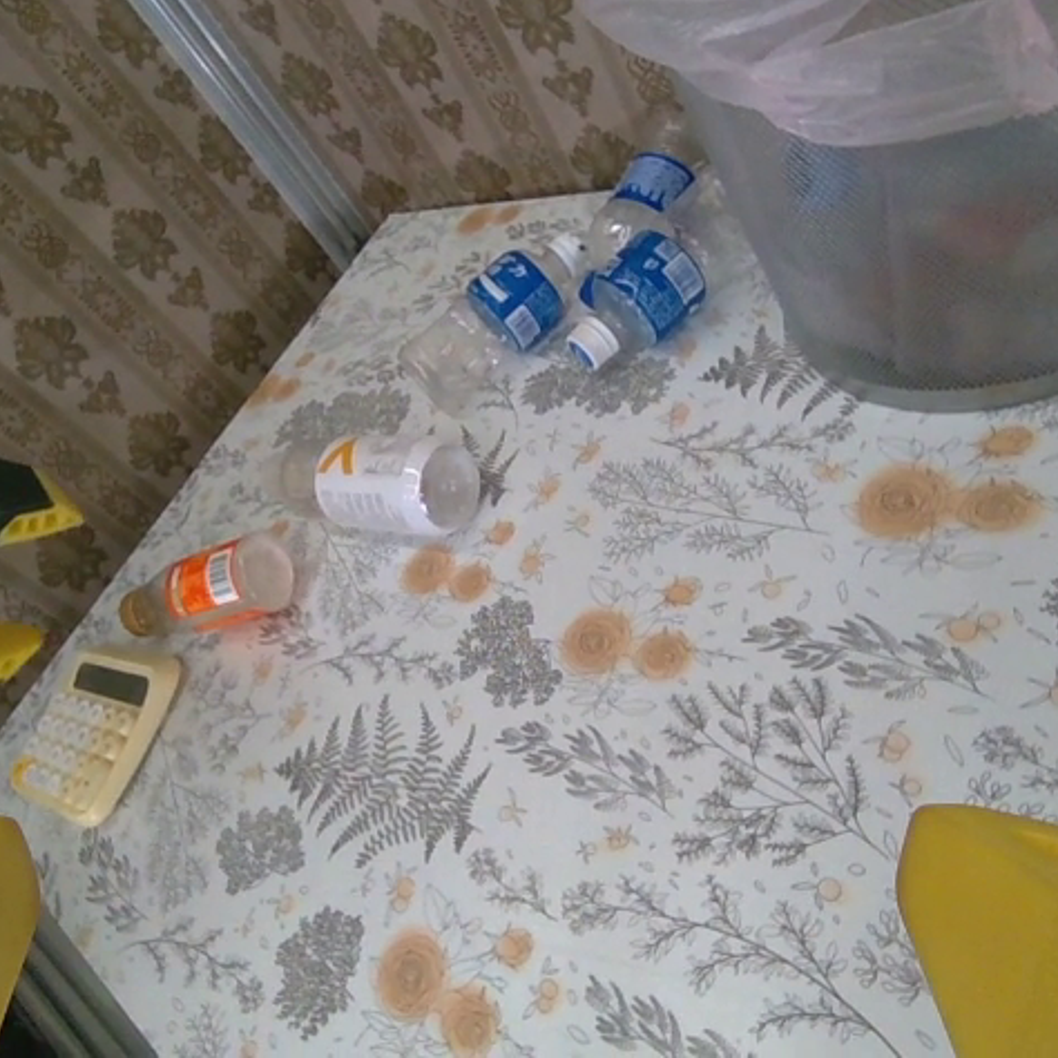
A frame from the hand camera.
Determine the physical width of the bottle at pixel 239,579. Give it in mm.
~56 mm.
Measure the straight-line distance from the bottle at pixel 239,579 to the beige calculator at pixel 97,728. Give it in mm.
~169 mm.
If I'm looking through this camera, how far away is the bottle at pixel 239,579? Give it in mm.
~602 mm.
